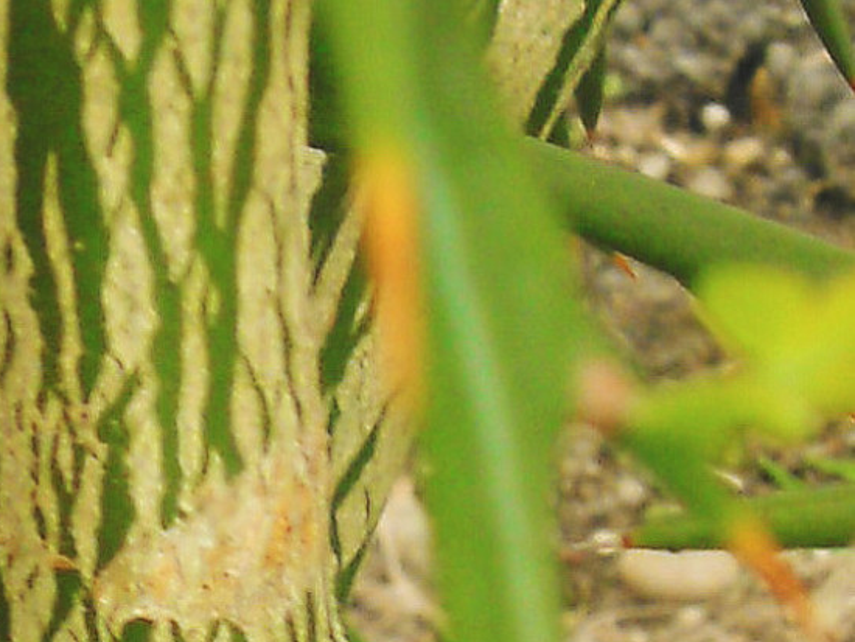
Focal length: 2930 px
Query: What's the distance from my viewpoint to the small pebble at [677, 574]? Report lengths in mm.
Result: 340 mm
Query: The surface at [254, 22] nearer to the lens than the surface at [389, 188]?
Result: no
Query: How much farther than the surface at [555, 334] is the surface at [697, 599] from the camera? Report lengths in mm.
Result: 268 mm
